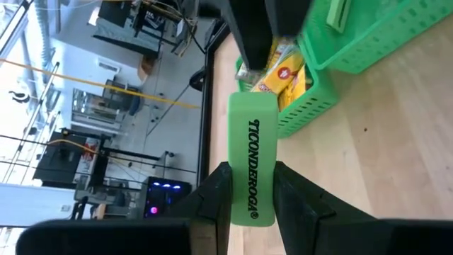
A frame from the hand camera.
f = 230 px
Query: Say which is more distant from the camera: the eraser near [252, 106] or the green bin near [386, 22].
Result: green bin
